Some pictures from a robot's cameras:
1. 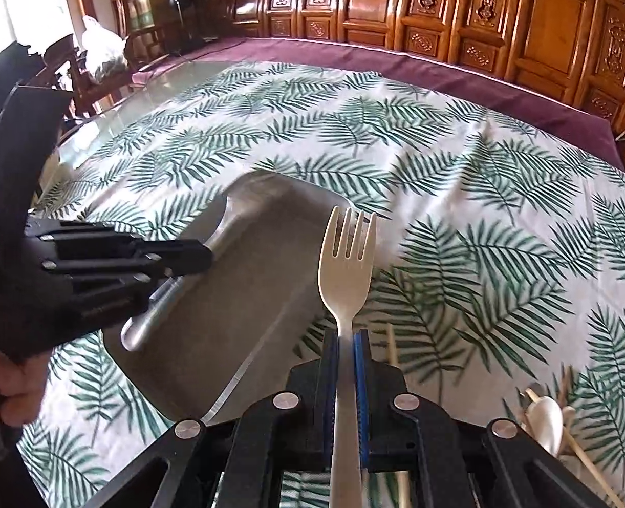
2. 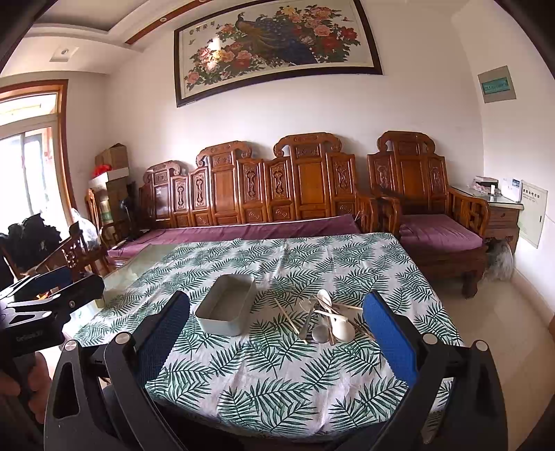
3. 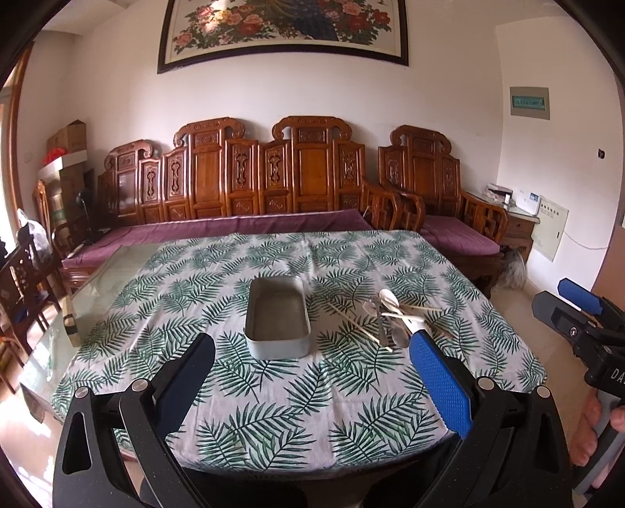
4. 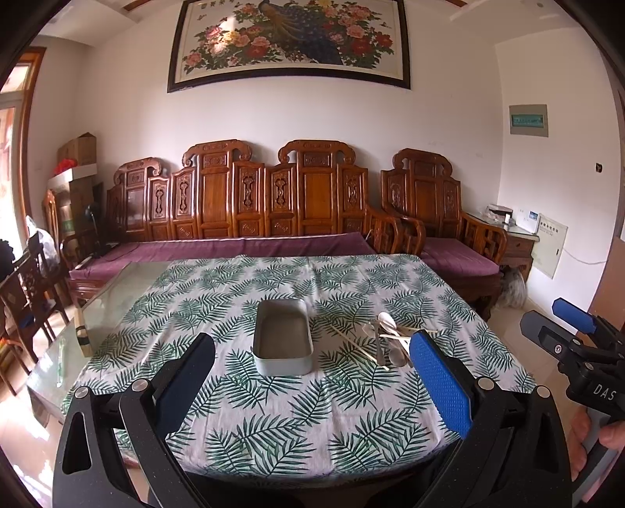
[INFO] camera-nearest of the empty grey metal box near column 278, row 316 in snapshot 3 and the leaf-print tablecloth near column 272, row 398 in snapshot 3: The leaf-print tablecloth
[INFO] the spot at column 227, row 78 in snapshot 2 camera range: 142.4 cm
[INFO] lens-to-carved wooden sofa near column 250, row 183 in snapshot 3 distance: 145.5 cm
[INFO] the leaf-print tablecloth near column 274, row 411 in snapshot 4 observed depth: 37.4 cm
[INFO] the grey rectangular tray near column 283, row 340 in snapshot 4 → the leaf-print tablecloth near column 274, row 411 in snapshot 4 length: 19.3 cm
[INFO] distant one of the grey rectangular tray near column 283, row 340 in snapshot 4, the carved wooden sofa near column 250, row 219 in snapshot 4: The carved wooden sofa
